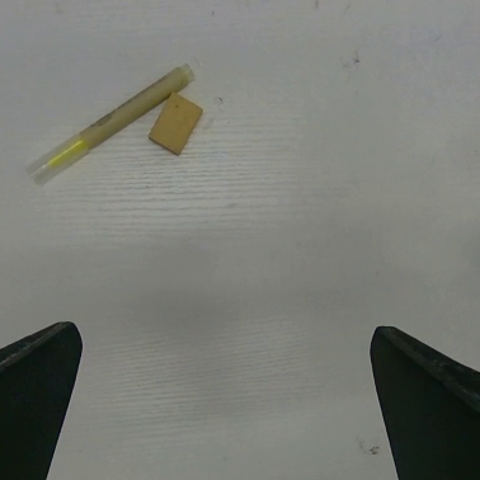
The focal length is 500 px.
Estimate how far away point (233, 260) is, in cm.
33.4
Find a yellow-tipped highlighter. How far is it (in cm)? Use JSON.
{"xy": [50, 165], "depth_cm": 31.1}
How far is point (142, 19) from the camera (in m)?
0.310
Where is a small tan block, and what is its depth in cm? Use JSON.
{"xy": [179, 117], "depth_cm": 31.0}
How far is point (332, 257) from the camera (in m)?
0.343
